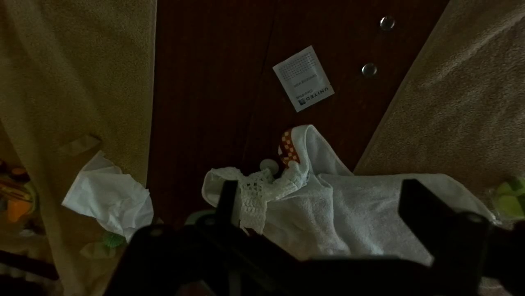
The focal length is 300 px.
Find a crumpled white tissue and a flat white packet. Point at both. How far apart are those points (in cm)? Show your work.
Crumpled white tissue: pixel (111, 197), depth ≈ 52.6 cm
Flat white packet: pixel (303, 78), depth ≈ 45.0 cm
Offset in the image plane ≈ 37.7 cm
Depth offset = 52.6 - 45.0 = 7.6 cm
Distance = sqrt(offset in the image plane^2 + depth offset^2) = sqrt(37.7^2 + 7.6^2) = 38.5 cm
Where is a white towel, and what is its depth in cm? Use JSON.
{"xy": [357, 212], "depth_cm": 53.0}
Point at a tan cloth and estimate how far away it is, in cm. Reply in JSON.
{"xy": [464, 102], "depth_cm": 44.5}
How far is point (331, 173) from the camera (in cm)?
51.4
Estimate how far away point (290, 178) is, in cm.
43.7
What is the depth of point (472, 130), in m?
0.46
